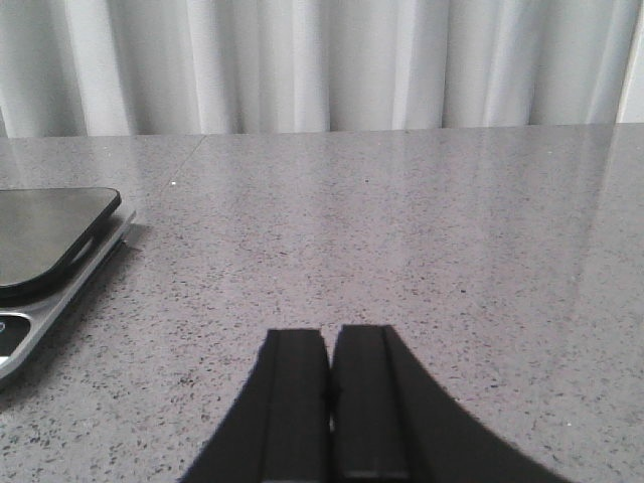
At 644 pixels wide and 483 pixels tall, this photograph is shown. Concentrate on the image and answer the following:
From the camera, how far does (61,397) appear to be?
230 millimetres

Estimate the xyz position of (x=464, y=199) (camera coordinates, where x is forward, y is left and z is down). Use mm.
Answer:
(444, -130, -27)

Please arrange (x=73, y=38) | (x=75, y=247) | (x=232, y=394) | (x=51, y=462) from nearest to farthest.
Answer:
(x=51, y=462)
(x=232, y=394)
(x=75, y=247)
(x=73, y=38)

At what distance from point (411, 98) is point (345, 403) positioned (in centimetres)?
64.0

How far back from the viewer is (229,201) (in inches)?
17.77

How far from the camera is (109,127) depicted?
2.229 feet

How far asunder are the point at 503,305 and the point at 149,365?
0.650ft

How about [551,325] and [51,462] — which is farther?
[551,325]

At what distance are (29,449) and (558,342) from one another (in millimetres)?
250

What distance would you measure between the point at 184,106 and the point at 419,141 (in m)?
0.321

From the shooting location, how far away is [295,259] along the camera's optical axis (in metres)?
0.348

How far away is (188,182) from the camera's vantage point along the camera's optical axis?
19.81 inches

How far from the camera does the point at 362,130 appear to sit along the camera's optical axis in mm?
699

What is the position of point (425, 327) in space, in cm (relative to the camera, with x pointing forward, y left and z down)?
(27.3, -5.8, 5.4)

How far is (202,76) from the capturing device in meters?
0.653

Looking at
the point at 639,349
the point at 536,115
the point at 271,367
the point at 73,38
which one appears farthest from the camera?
the point at 536,115

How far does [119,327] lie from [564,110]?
2.141 ft

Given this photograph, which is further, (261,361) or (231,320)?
(231,320)

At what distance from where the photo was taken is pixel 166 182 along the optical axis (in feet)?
1.655

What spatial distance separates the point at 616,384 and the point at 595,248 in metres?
0.149

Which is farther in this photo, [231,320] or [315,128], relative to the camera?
[315,128]

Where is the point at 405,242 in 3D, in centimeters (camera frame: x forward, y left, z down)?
(36.9, -6.4, 0.9)

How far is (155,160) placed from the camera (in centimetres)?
57.6
